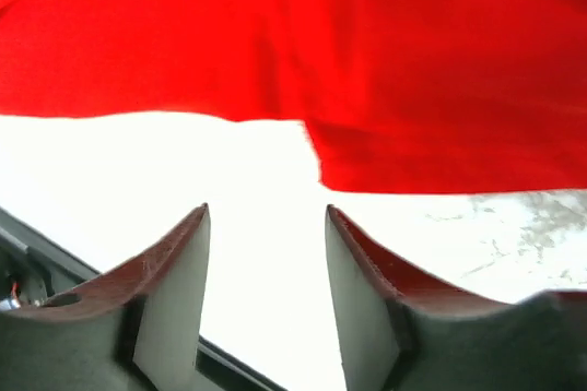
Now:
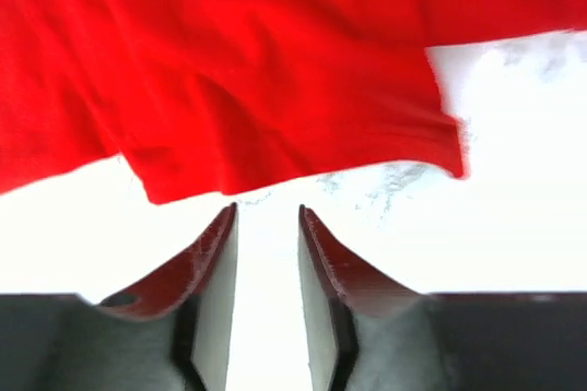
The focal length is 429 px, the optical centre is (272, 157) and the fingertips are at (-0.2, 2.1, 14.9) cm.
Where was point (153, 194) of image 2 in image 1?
[331, 178]
